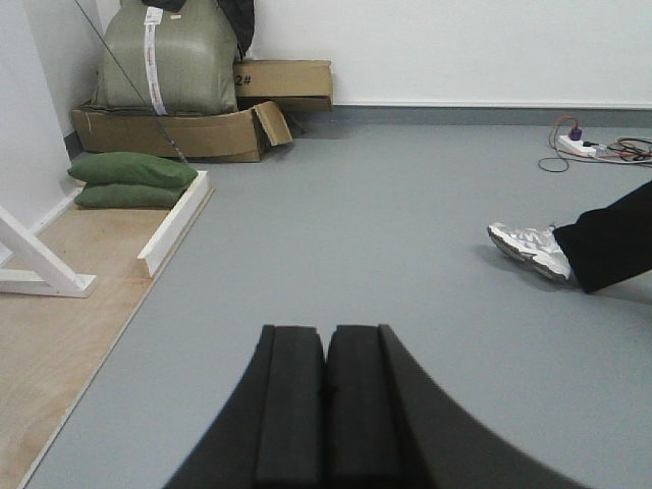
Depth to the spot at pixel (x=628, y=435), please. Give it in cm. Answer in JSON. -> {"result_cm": 113}
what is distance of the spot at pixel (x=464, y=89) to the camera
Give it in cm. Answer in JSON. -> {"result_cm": 271}
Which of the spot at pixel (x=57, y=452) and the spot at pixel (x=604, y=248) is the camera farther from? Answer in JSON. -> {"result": "spot at pixel (x=604, y=248)"}
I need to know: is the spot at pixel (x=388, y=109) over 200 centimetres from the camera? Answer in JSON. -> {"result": true}
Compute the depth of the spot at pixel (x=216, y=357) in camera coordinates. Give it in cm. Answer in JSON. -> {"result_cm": 135}
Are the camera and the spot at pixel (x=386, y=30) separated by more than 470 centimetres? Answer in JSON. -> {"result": false}
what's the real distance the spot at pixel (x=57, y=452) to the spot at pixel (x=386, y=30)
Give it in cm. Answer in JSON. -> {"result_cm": 228}
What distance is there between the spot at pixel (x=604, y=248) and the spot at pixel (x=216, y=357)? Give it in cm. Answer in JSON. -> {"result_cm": 114}
